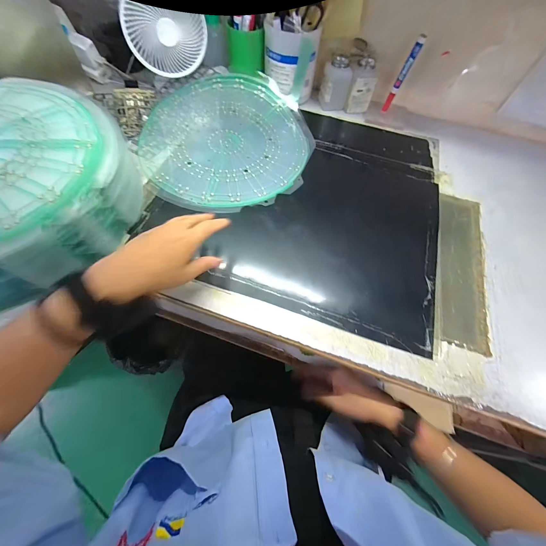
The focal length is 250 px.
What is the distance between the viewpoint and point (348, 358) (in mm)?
332

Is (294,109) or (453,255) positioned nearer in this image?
(453,255)

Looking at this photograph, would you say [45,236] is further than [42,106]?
No

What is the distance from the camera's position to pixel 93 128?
0.357 meters

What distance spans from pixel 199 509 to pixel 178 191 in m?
0.430

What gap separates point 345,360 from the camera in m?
0.330

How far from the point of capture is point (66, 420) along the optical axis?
872 mm

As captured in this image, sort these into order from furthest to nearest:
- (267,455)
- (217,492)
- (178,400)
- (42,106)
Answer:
1. (178,400)
2. (42,106)
3. (267,455)
4. (217,492)

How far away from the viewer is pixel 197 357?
593mm

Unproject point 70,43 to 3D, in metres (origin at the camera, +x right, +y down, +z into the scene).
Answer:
(-0.394, -0.446, 0.481)

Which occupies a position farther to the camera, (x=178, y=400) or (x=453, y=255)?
(x=178, y=400)

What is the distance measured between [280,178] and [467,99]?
0.513 metres

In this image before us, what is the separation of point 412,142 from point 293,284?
451 mm

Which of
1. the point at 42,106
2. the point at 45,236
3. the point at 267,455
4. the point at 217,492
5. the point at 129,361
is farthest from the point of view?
the point at 129,361

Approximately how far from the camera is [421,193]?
486 millimetres

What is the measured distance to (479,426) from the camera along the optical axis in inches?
18.99

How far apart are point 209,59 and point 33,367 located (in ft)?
2.255

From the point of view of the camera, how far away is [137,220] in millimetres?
411

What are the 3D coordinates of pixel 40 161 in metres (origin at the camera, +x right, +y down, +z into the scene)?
(-0.296, -0.141, 0.314)

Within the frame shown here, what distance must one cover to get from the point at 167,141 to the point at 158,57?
148mm

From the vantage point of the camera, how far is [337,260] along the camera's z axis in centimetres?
39.6

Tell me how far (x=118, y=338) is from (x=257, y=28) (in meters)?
0.920

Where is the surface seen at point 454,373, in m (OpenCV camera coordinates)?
(0.242, 0.134, 0.330)
